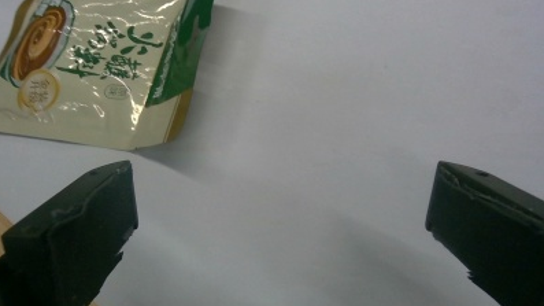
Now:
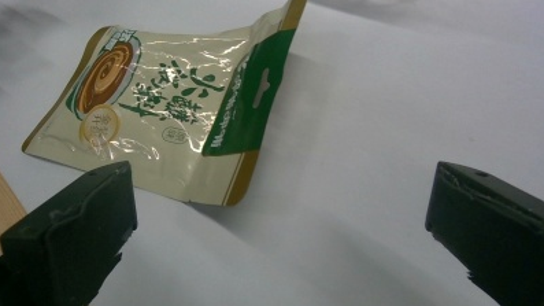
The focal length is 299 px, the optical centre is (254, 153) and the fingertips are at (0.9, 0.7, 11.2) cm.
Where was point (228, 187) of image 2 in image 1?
[167, 126]
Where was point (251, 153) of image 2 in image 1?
[186, 92]
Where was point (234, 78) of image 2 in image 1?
[171, 33]
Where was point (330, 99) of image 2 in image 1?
[262, 45]
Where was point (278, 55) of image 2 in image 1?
[205, 9]
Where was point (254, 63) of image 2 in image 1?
[186, 18]
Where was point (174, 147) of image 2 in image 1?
[117, 103]
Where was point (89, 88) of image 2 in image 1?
[23, 55]
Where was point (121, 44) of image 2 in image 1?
[52, 9]
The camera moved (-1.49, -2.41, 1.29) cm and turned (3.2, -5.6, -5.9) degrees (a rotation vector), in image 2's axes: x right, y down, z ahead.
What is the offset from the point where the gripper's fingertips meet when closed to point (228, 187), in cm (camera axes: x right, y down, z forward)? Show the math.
Same point in image 1: (167, 126)
Lens distortion: small
Corrected for the turn = (167, 126) rotated by (-3.2, 5.6, 5.9) degrees = (200, 136)
Parallax in y = 136 - 187 = -51 px
Pixels from centre = 136 - 153 = -17 px
Depth = (focal length * move down - pixels from centre * move ahead) / parallax = (299 * (-2.41) - (-17) * 1.29) / (-51) = (-720.59 - (-21.93)) / (-51) = -698.66 / (-51) = 13.7 cm
Right of the camera = (x - centre x) * depth / focal length = (228 - 254) * 13.7 / 299 = -1.2 cm
Down from the camera = (y - centre y) * depth / focal length = (187 - 153) * 13.7 / 299 = 1.6 cm
Offset = (right, down, depth) - fingertips = (-1.2, 1.6, 13.7) - (0.9, 0.7, 11.2) = (-2.1, 0.9, 2.5) cm
Would the fingertips close on that exact spot? no
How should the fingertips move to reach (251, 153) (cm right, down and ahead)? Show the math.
Same point in image 1: (186, 92)
Lens distortion: small
Corrected for the turn = (186, 92) rotated by (-3.2, 5.6, 5.9) degrees = (222, 105)
Parallax in y = 105 - 153 = -48 px
Pixels from centre = 105 - 153 = -48 px
Depth = (focal length * move down - pixels from centre * move ahead) / parallax = (299 * (-2.41) - (-48) * 1.29) / (-48) = (-720.59 - (-61.92)) / (-48) = -658.67 / (-48) = 13.7 cm
Right of the camera = (x - centre x) * depth / focal length = (251 - 254) * 13.7 / 299 = -0.1 cm
Down from the camera = (y - centre y) * depth / focal length = (153 - 153) * 13.7 / 299 = 0.0 cm
Offset = (right, down, depth) - fingertips = (-0.1, 0.0, 13.7) - (0.9, 0.7, 11.2) = (-1.0, -0.7, 2.5) cm
Would the fingertips close on that exact spot? no
